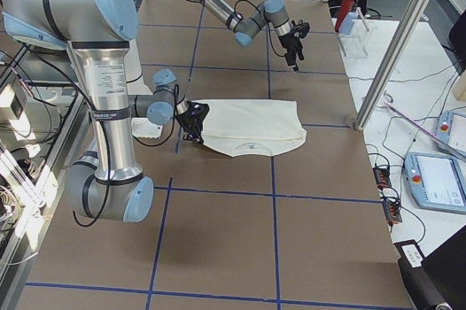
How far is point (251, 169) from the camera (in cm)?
130.7
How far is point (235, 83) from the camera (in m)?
1.636
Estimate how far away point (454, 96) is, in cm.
172.5
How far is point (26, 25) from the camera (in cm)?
63.2
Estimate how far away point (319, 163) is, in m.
1.329
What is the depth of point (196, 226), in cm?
115.7
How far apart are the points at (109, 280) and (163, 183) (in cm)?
41.4
